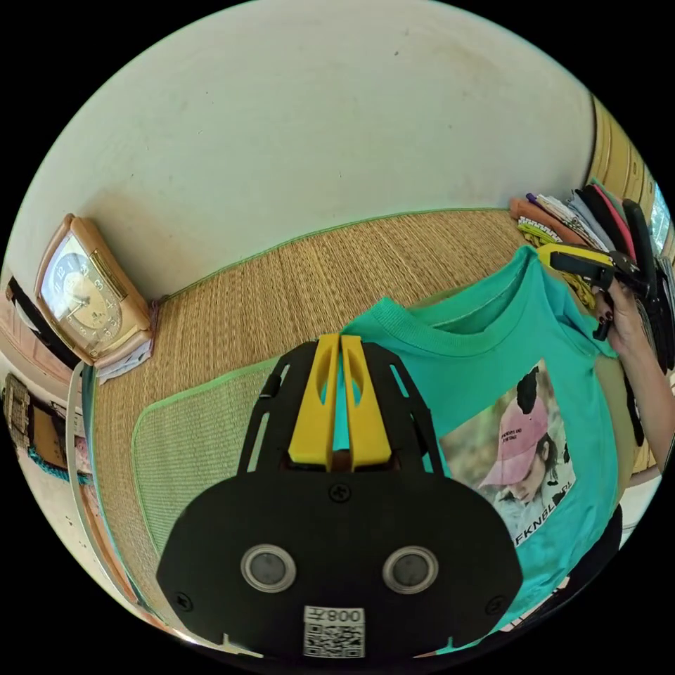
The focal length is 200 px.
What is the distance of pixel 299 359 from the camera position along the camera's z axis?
100 millimetres

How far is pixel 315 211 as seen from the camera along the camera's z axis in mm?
370

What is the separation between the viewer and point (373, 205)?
398 mm

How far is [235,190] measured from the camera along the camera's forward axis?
265 millimetres

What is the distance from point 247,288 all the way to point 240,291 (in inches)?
0.70

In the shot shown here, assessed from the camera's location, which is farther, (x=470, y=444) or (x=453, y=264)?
(x=453, y=264)

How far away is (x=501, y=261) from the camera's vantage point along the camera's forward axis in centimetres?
35.6

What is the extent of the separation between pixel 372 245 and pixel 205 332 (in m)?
0.387

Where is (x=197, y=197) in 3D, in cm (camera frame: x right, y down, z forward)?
(-26.3, -26.5, 24.2)

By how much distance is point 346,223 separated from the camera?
422mm

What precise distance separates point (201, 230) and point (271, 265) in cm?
17.3

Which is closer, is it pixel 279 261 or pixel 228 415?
pixel 228 415

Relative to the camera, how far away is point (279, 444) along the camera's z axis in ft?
0.208

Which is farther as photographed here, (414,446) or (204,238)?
(204,238)

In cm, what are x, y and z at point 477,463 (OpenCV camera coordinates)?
(18.2, 16.1, 19.9)

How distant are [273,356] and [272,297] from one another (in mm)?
122

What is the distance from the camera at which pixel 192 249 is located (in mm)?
328

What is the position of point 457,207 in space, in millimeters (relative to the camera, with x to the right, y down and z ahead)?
(343, -402, 444)

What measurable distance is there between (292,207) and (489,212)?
0.608 metres

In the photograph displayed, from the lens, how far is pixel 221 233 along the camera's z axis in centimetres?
32.9

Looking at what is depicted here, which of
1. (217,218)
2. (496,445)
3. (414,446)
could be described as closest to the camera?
(414,446)

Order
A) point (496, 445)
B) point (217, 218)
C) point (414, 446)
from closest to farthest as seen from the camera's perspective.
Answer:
1. point (414, 446)
2. point (496, 445)
3. point (217, 218)

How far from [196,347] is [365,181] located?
19.28 inches
